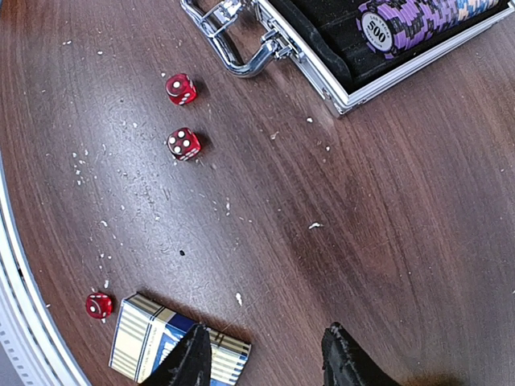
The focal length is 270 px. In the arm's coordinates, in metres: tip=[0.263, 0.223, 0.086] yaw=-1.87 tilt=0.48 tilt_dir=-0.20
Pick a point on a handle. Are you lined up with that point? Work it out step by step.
Handle: at (228, 10)
Spot straight below the gripper: (272, 283)
Gap right in the picture ~ -0.024 m
Gap up in the picture ~ 0.178 m
Picture right, in the arm's axes = (cos(yaw), sin(yaw)) = (cos(-1.87), sin(-1.87)) = (-0.295, -0.956)
Picture up, in the arm's axes = (-sin(yaw), cos(yaw)) = (0.956, -0.295)
Move = gap right * picture right + gap up * picture up = -0.024 * (-0.295, -0.956) + 0.178 * (0.956, -0.295) = (0.177, -0.030) m
Target = tip + move = (0.263, 0.223) + (0.177, -0.030) = (0.440, 0.193) m
Length of the move = sqrt(0.177**2 + (-0.030)**2) = 0.180 m
Lined up (within 0.02 m)? 0.180 >= 0.02, so no
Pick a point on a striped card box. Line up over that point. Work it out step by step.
Striped card box: at (149, 331)
Spot straight below the gripper: (272, 283)
Gap right in the picture ~ -0.080 m
Gap up in the picture ~ -0.033 m
Picture right, in the arm's axes = (cos(yaw), sin(yaw)) = (cos(-1.87), sin(-1.87)) = (-0.295, -0.956)
Picture up, in the arm's axes = (-sin(yaw), cos(yaw)) = (0.956, -0.295)
Move = gap right * picture right + gap up * picture up = -0.080 * (-0.295, -0.956) + (-0.033) * (0.956, -0.295) = (-0.008, 0.086) m
Target = tip + move = (0.263, 0.223) + (-0.008, 0.086) = (0.255, 0.309) m
Length of the move = sqrt((-0.008)**2 + 0.086**2) = 0.086 m
Lined up to begin with (within 0.02 m)? 0.086 >= 0.02, so no
